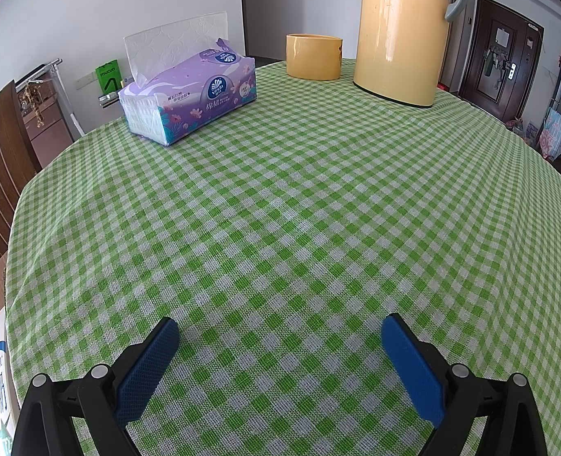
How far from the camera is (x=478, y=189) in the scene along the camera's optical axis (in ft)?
0.594

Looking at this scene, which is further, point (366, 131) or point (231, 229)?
point (366, 131)

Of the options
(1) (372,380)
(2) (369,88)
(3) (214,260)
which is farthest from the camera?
(2) (369,88)

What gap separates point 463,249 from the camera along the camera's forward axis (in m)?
0.139

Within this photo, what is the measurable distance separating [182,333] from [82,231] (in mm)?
127

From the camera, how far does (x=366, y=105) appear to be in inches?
10.84

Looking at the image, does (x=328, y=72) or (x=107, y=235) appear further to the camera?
(x=328, y=72)

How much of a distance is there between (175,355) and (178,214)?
0.307ft

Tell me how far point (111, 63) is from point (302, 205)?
2.665 m

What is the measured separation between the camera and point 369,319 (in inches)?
4.43

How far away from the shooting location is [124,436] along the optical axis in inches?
1.37

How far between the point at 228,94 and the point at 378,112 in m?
0.173

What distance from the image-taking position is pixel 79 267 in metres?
0.132

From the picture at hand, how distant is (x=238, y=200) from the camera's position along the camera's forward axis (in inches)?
6.55

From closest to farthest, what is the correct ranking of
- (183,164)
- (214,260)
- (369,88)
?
1. (214,260)
2. (183,164)
3. (369,88)

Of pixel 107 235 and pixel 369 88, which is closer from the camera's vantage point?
pixel 107 235

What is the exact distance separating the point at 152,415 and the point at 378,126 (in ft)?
0.987

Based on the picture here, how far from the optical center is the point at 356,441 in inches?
2.92

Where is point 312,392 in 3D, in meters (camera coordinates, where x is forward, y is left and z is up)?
(0.091, -0.014, -0.071)

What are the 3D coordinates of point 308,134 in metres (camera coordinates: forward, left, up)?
(0.222, -0.026, 0.087)

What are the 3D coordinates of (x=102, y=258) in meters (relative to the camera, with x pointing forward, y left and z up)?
(0.137, 0.120, -0.018)

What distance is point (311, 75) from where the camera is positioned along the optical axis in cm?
32.8

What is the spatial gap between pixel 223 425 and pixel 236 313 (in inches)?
2.18
